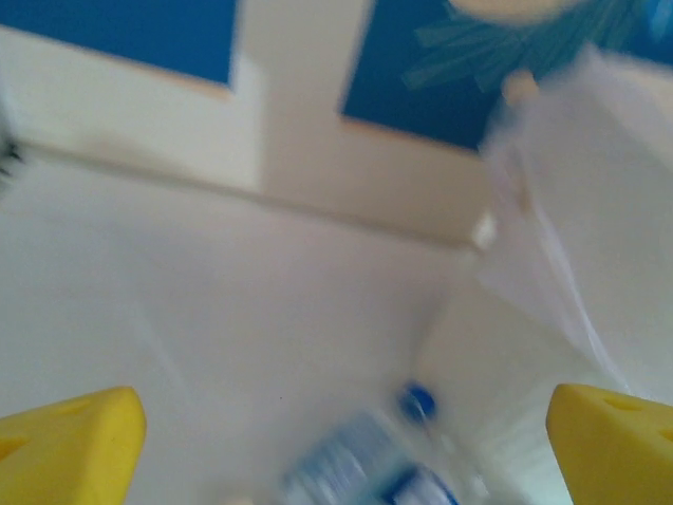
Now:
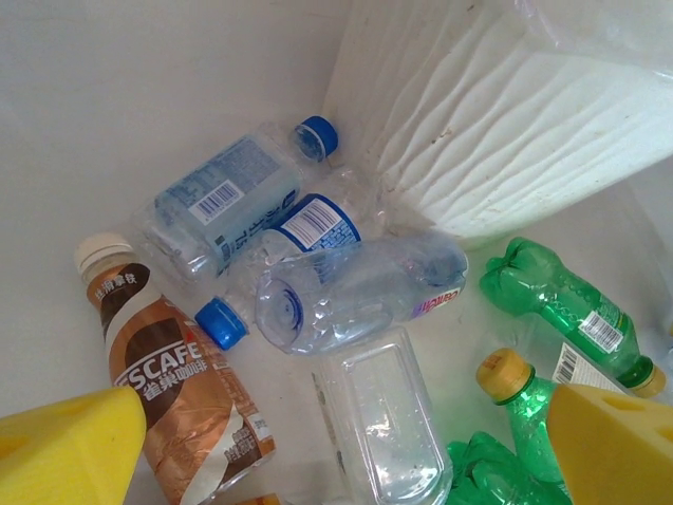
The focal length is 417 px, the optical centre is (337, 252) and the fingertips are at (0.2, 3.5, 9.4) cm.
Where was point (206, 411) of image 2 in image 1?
out of view
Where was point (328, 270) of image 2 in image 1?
out of view
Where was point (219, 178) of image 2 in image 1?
[344, 455]
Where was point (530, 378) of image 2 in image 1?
out of view
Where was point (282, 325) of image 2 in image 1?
out of view
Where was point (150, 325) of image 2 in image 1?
out of view
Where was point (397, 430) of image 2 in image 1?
out of view
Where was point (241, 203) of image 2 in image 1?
[363, 482]
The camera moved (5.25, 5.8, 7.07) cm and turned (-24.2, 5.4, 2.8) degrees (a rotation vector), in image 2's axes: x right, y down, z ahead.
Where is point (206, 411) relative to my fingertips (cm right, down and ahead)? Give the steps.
Same point in image 1: out of view, so can't triangulate
Depth: about 20.8 cm
Right of the camera = (x - centre x) * depth / focal length = (206 - 337) * 20.8 / 417 = -6.5 cm
Down from the camera = (y - centre y) * depth / focal length = (411 - 252) * 20.8 / 417 = 7.9 cm
Offset = (right, down, depth) - fingertips = (-6.5, 7.9, 20.8) - (0.2, 3.5, 9.4) = (-6.7, 4.4, 11.4) cm
Would the fingertips close on that exact spot? no
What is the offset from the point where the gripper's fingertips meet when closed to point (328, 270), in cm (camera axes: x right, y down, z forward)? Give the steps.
Same point in image 1: out of view, so can't triangulate
Depth: about 22.1 cm
Right of the camera = (x - centre x) * depth / focal length = (328 - 337) * 22.1 / 417 = -0.5 cm
Down from the camera = (y - centre y) * depth / focal length = (270 - 252) * 22.1 / 417 = 1.0 cm
Offset = (right, down, depth) - fingertips = (-0.5, 1.0, 22.1) - (0.2, 3.5, 9.4) = (-0.7, -2.5, 12.7) cm
Would the fingertips close on that exact spot? no
